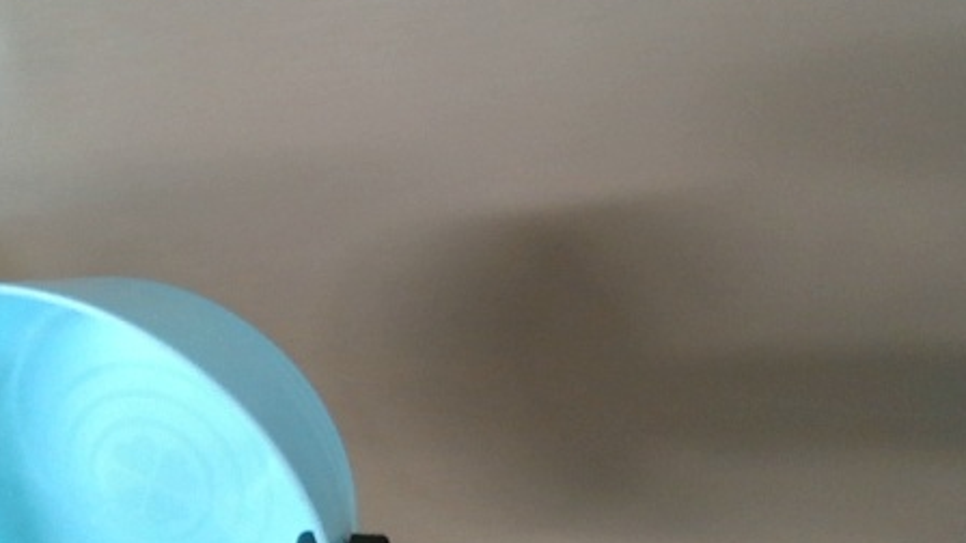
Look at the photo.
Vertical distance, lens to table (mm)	259
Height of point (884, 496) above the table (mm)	0
